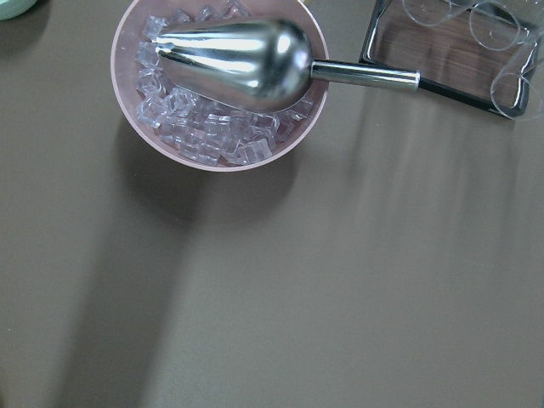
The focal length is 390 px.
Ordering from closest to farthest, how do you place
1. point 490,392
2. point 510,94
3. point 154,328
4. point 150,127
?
point 150,127
point 154,328
point 490,392
point 510,94

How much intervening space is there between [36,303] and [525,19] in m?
0.675

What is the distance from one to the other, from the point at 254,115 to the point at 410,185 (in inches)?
8.25

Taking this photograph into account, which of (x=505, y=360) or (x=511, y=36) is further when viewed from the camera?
(x=511, y=36)

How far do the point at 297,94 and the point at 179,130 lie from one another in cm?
12.4

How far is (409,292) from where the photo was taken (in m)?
0.457

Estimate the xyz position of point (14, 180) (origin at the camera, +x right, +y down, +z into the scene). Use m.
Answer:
(-0.278, -0.024, 0.423)

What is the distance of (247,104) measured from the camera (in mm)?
377

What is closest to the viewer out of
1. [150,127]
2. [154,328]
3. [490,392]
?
[150,127]

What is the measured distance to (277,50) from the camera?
356mm

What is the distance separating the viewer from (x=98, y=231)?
0.426m

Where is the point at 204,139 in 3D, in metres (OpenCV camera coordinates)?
(-0.070, -0.064, 0.401)

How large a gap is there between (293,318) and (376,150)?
8.70 inches

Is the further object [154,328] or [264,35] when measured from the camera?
[154,328]

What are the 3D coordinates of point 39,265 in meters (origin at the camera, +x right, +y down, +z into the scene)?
(-0.247, 0.067, 0.416)

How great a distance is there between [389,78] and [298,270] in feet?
0.735

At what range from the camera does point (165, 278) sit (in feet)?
1.407

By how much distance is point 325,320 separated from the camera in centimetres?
44.3

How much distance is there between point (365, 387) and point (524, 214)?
11.28 inches

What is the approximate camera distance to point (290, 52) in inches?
14.01

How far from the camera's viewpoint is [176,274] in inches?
16.95

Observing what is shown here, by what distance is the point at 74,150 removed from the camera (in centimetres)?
43.3
